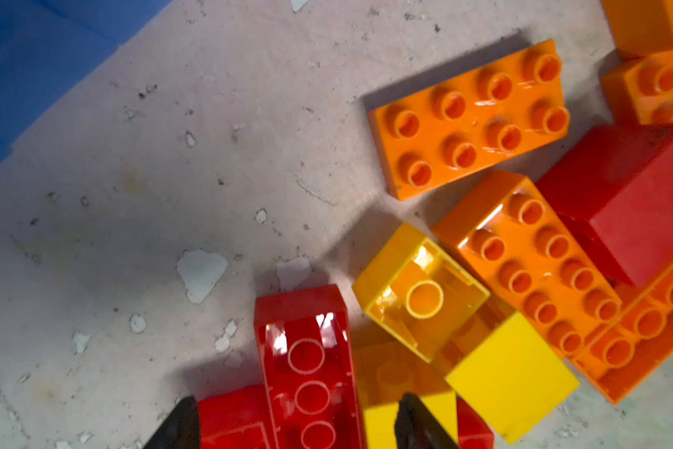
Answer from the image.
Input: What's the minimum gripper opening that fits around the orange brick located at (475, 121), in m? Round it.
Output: 0.03 m
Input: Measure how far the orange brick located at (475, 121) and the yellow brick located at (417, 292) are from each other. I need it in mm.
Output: 58 mm
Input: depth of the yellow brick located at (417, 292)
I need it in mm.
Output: 120 mm
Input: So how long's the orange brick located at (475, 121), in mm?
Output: 65 mm
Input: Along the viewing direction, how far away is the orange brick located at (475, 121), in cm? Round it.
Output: 12 cm
